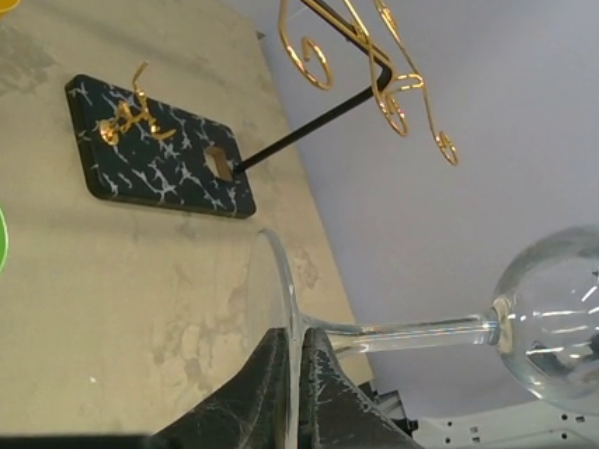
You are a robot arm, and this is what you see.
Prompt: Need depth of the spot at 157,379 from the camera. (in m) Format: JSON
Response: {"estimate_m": 0.534}

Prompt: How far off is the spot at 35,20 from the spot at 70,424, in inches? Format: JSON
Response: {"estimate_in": 16.6}

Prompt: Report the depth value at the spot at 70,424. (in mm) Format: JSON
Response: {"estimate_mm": 443}

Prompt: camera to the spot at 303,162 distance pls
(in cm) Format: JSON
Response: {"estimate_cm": 103.7}

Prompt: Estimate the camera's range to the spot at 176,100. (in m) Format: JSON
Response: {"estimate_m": 0.755}

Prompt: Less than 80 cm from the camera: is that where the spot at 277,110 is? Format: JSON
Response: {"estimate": false}

